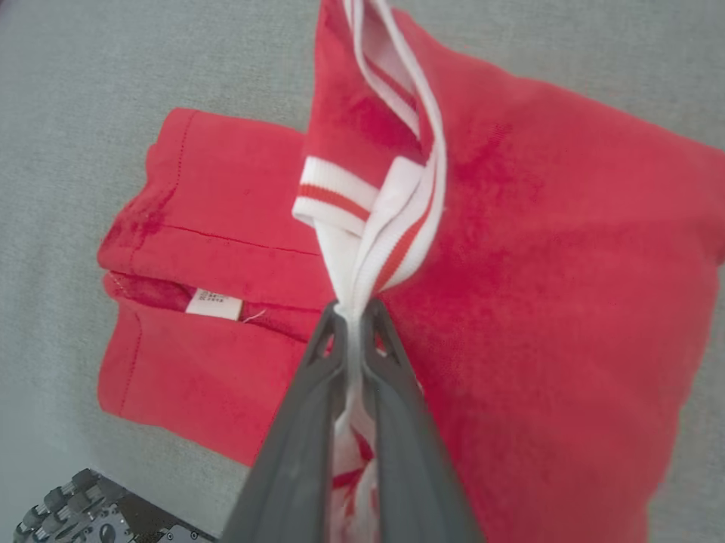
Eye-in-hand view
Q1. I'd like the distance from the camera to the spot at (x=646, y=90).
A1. 162 millimetres.

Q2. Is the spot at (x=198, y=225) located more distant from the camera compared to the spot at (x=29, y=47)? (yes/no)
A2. No.

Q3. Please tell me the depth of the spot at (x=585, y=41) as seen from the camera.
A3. 174 millimetres.

